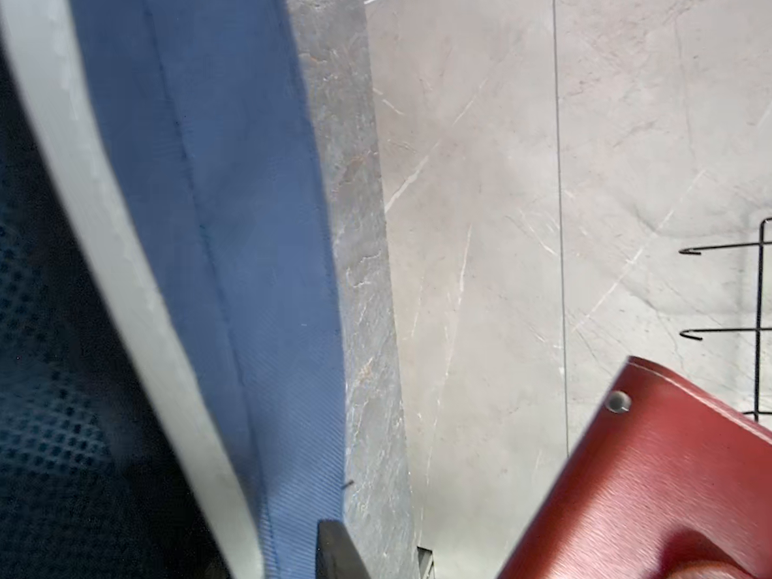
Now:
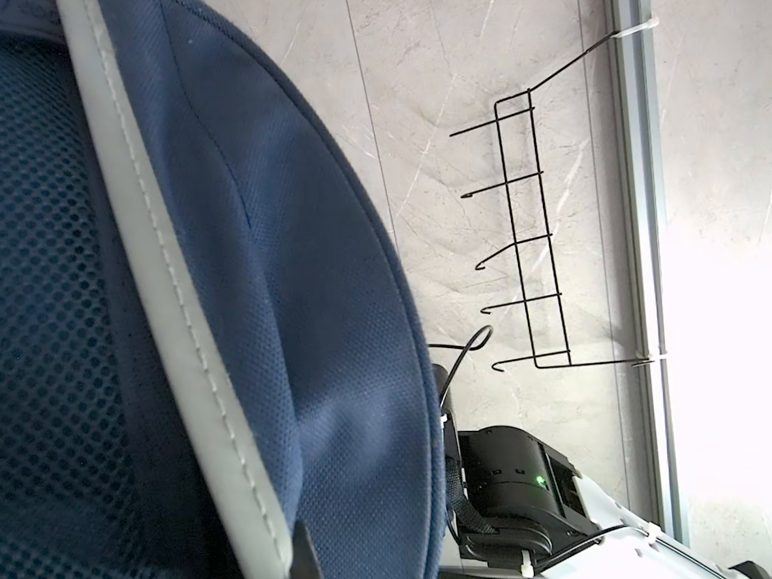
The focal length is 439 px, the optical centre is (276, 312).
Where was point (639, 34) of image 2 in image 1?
out of view
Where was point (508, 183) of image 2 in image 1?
[761, 330]
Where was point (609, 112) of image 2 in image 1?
out of view
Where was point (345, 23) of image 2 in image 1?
[548, 86]
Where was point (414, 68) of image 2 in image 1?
[639, 154]
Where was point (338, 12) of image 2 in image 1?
[541, 72]
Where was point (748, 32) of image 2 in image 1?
out of view
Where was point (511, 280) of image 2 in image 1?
hidden
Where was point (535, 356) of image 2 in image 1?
hidden
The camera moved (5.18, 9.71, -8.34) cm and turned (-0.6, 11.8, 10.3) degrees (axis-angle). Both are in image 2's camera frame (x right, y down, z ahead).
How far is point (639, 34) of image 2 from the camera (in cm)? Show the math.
Same point in image 1: out of view, so can't triangulate
Depth ≈ 48.8 cm
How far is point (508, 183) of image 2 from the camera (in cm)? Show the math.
Same point in image 1: (761, 330)
Lens distortion: small, but non-square pixels can throw off triangulation
Depth ≈ 58.6 cm
